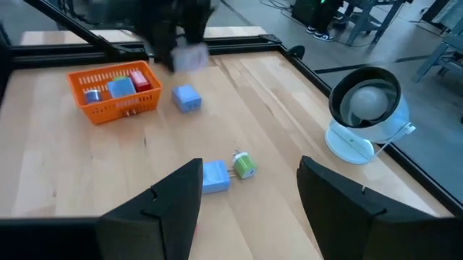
Prompt: Hey, quick question: would the block at (189, 55) be narrow enough for the gripper if the fingers open to 7 cm?
Response: Yes

Prompt: the move from the orange tray at (116, 91) to the block at (189, 55) in camera left/right, up/down, forward/back?
Response: 16.5 cm to the right / 2.3 cm up / 14.2 cm back

